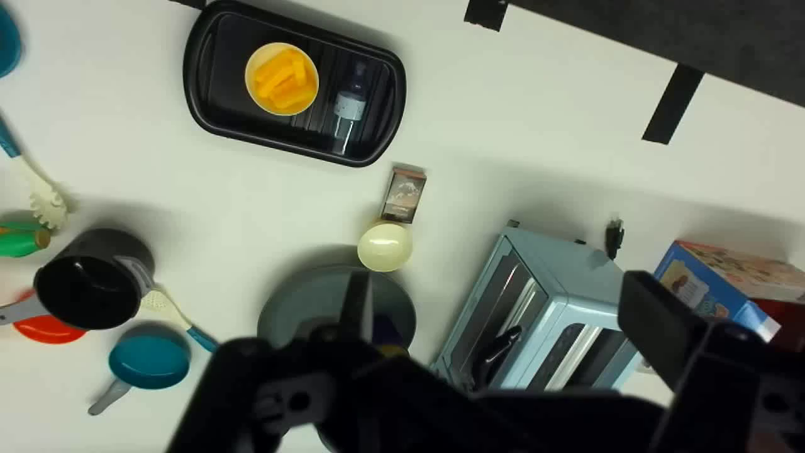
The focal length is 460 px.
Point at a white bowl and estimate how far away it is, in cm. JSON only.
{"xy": [265, 55], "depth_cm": 53.1}
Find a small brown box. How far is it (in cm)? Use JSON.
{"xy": [403, 195], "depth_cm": 65.7}
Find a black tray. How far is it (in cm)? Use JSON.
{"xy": [220, 82], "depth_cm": 55.1}
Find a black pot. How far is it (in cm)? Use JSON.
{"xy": [94, 290], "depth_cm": 63.8}
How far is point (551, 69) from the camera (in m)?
0.617
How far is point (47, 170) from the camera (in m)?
0.572
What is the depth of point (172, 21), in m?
0.517
